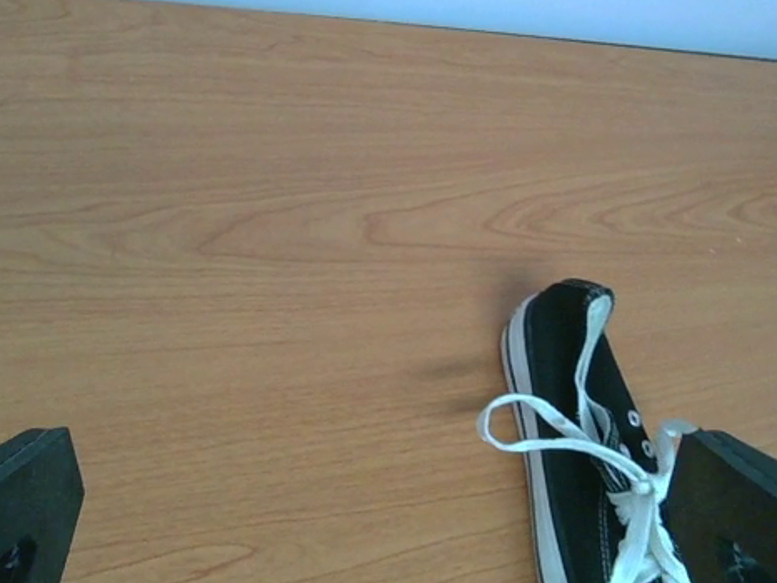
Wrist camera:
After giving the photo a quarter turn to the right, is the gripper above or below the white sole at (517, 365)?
above
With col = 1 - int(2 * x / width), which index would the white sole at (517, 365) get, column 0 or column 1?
column 0
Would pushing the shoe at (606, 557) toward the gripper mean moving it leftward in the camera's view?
yes
